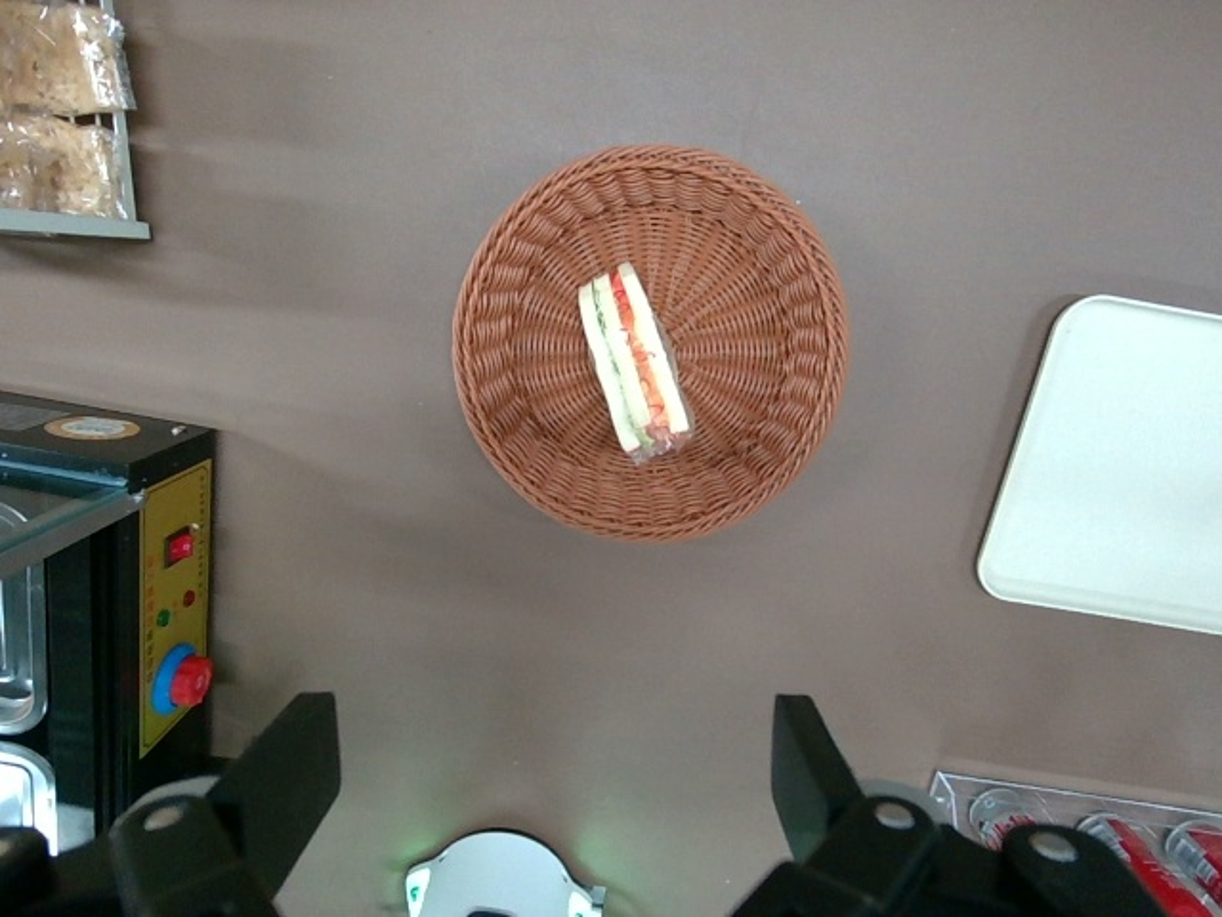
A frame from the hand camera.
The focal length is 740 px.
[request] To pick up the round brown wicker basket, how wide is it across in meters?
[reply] roughly 0.292 m
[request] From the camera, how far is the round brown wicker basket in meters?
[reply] Maybe 0.560 m.
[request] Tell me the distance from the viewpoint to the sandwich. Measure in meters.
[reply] The camera is 0.512 m from the sandwich.
